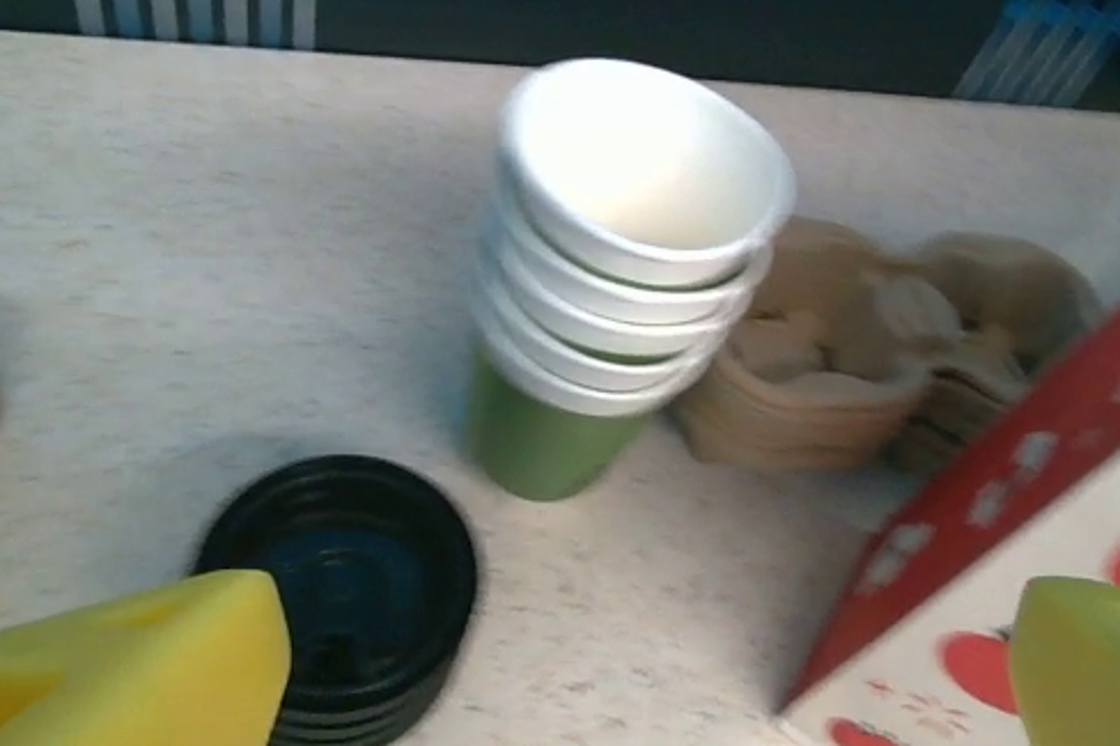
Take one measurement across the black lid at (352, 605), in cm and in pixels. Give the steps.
Physical span ~ 9.4 cm
Edges: (292, 464), (406, 730)
Span in the image = sqrt((406 - 292)**2 + (730 - 464)**2) = 289 px
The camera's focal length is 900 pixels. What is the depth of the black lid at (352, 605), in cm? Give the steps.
Distance = focal length * physical span / span in the image = 900 * 9.4 / 289 = 29.3 cm
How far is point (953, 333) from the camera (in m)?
0.386
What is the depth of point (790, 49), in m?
0.637
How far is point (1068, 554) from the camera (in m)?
0.228
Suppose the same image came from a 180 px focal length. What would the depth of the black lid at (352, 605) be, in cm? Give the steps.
Distance = focal length * physical span / span in the image = 180 * 9.4 / 289 = 5.9 cm
